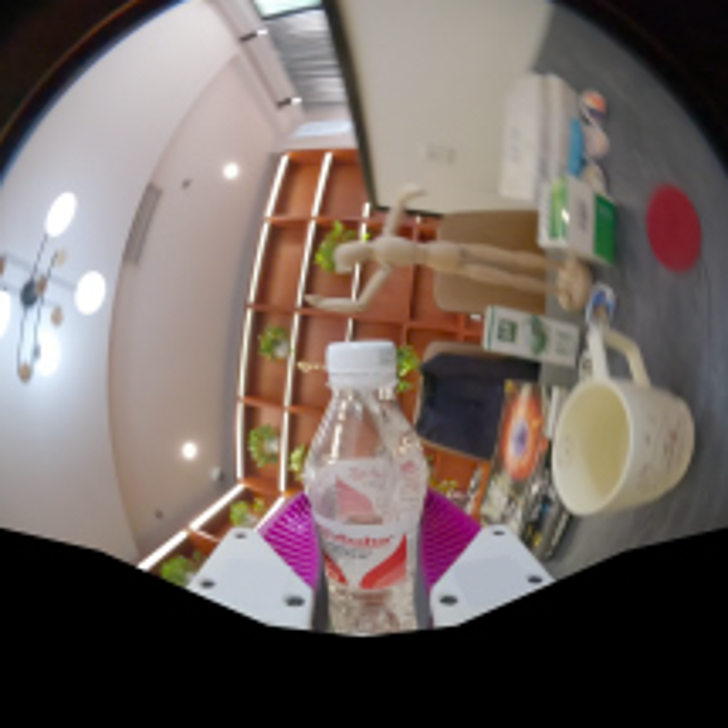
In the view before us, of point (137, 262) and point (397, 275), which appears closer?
point (137, 262)

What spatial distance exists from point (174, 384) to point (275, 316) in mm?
1073

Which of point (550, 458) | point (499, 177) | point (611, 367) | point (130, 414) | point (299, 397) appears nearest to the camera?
point (611, 367)

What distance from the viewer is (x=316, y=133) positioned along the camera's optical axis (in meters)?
0.733

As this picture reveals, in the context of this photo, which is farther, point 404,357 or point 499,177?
point 404,357

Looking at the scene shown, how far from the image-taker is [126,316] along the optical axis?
123.8cm

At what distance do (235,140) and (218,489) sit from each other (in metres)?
3.079

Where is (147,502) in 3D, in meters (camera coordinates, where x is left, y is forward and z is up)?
(1.480, 1.425, -0.941)

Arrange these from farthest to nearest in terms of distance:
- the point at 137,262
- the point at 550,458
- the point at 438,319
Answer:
the point at 438,319, the point at 137,262, the point at 550,458

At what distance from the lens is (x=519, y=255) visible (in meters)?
0.309

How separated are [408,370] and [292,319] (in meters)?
1.065

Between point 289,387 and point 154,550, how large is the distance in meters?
1.785

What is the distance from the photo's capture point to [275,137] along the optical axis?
2209 mm

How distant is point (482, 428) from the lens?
0.881 meters

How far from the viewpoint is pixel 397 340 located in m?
2.337

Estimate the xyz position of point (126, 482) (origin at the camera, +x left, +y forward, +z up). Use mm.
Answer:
(1472, 1256, -728)

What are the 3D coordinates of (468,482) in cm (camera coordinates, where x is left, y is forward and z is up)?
(-91.8, 233.1, -103.2)

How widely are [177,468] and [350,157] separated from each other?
9.869 feet

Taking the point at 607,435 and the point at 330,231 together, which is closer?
the point at 607,435

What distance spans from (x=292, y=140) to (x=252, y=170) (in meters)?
0.544

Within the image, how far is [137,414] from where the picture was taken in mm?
1394

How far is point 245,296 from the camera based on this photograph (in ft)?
7.725

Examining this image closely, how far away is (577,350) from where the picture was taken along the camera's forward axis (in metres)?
0.308
